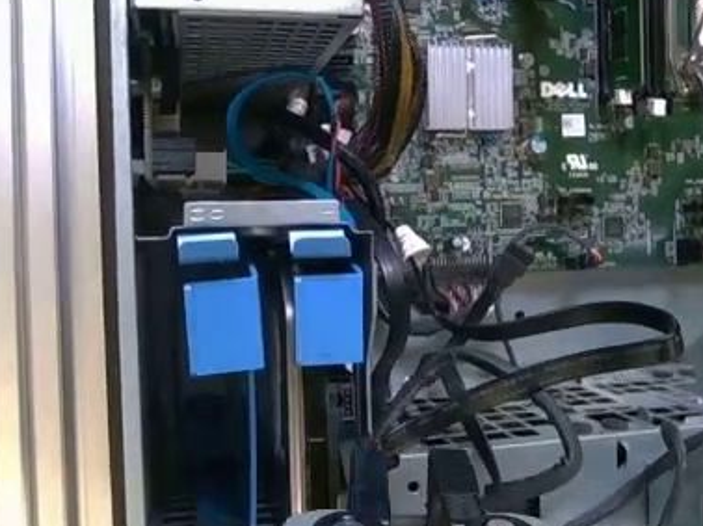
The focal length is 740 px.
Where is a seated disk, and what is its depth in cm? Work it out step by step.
Pixel: (326, 309)
Edges: (325, 229), (331, 362)
Size in pixels = √((331 − 325)² + (362 − 229)²) = 133 px
Real size ≈ 3.8 cm
Distance = focal length × real size / size in pixels = 740 × 3.8 / 133 = 21.1 cm
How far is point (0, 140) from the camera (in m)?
0.338
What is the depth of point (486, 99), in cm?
35.6
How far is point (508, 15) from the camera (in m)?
0.365
